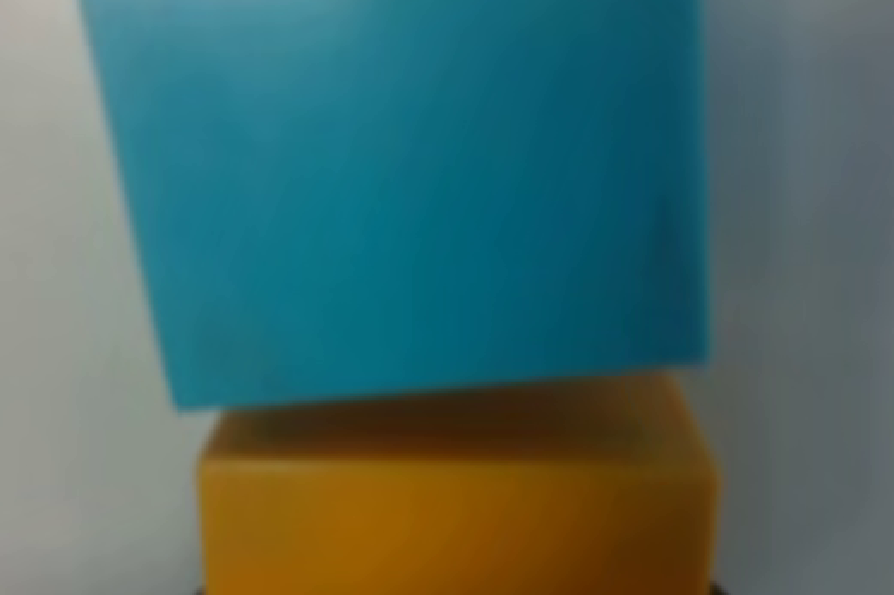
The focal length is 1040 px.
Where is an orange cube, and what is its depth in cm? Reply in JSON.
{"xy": [453, 571], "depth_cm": 8.0}
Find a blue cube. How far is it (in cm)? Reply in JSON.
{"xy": [402, 162], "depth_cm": 7.2}
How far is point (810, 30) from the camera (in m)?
0.101
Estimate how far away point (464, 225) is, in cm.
7.4
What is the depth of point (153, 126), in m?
0.070
